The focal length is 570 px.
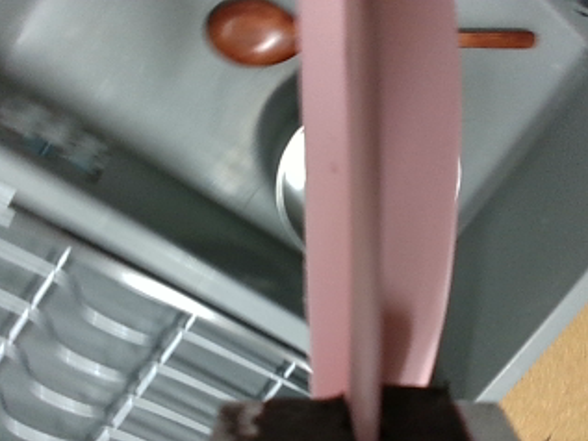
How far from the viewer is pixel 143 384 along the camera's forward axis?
1.328 ft

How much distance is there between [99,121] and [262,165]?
0.109 m

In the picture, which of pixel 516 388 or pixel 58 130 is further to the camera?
pixel 516 388

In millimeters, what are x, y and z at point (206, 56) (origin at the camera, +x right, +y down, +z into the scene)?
(-56, -105, 365)

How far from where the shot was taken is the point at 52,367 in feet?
1.285

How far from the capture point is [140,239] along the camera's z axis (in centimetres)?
27.7

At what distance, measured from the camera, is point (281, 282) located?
0.345 metres

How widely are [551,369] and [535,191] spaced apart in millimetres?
267

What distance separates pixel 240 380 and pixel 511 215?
0.233 metres

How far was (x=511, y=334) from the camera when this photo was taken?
36.8 centimetres

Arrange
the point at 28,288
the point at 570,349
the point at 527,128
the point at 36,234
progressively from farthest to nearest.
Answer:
the point at 570,349, the point at 527,128, the point at 28,288, the point at 36,234

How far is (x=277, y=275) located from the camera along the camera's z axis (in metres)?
0.352

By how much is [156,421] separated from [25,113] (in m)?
0.234

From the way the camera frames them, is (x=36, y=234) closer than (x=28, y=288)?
Yes

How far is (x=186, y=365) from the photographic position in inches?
15.98

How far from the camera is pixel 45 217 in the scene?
0.277m

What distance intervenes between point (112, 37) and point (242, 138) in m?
0.100

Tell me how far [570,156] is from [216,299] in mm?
266

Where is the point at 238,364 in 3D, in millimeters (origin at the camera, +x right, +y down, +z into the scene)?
(-40, 104, 413)

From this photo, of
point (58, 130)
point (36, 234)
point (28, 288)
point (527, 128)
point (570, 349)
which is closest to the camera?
point (36, 234)

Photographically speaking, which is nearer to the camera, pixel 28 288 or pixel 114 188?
pixel 114 188

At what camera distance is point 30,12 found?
33.6 centimetres

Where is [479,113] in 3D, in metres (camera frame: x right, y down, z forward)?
(0.136, -0.078, 0.415)
